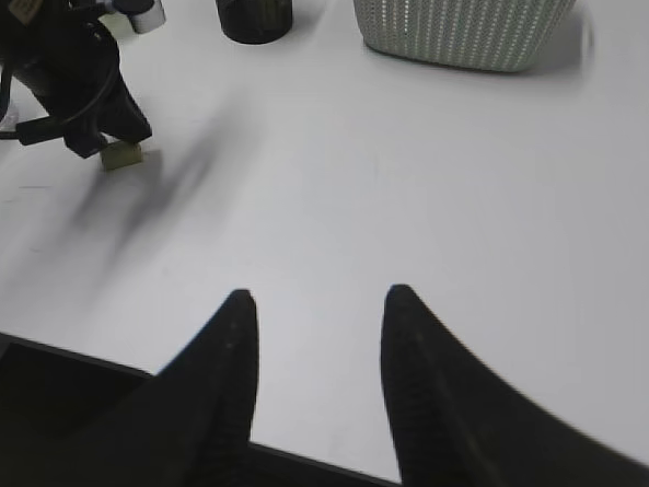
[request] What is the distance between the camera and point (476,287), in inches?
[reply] It's about 14.3 inches away.
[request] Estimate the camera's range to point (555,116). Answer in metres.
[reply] Somewhere near 0.451 metres.
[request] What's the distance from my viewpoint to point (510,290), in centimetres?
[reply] Point (510,290) sits about 36.1 centimetres away.
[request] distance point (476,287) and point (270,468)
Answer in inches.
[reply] I get 6.8 inches.
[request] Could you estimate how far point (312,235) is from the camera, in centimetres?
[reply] The depth is 39.3 centimetres.
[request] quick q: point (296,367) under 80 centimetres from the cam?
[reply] yes
